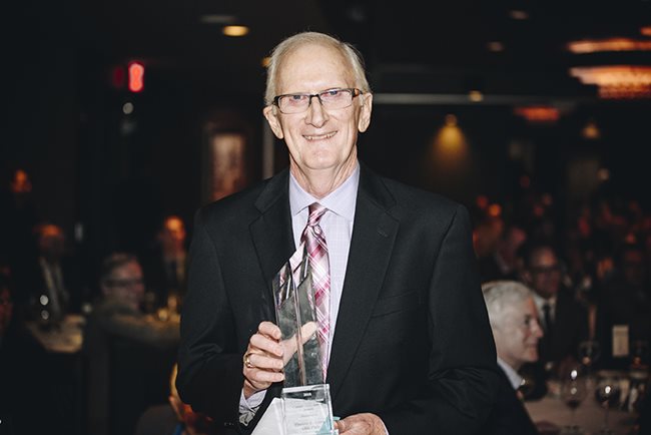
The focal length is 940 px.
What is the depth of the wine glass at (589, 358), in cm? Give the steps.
Edges: (589, 339), (589, 373)
Real size ≈ 18.0 cm
Size in the image = 373 - 339 = 34 px
Distance = focal length · real size / size in the image = 940 · 18.0 / 34 = 497.6 cm
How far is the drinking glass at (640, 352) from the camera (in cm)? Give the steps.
Edges: (639, 340), (639, 368)
Real size ≈ 15.6 cm
Size in the image = 368 - 340 = 28 px
Distance = focal length · real size / size in the image = 940 · 15.6 / 28 = 523.7 cm
